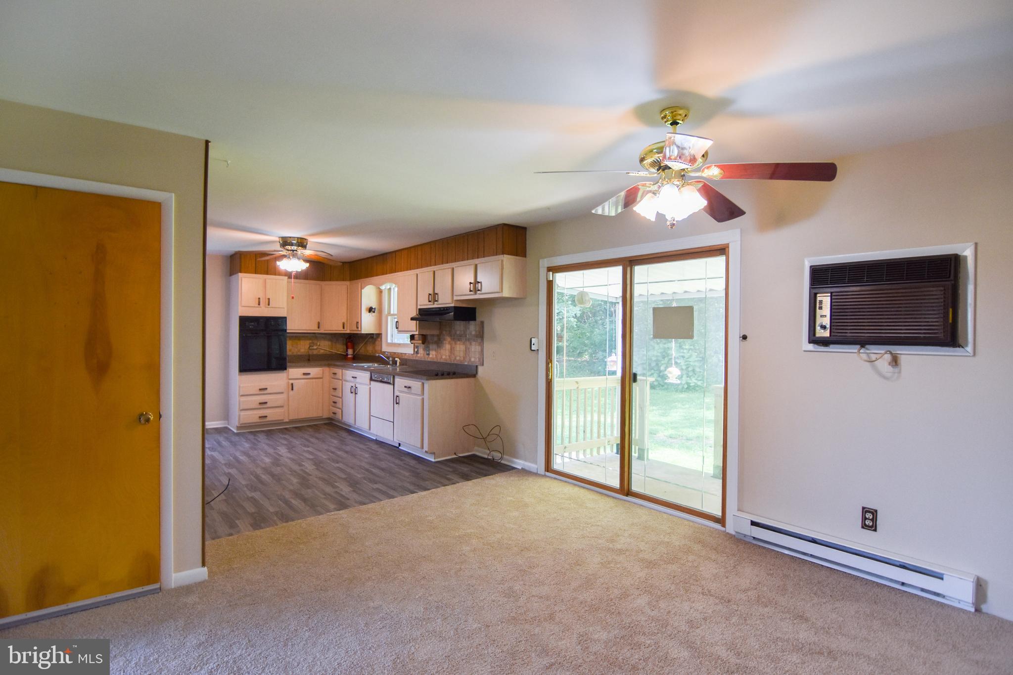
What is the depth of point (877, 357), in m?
2.588
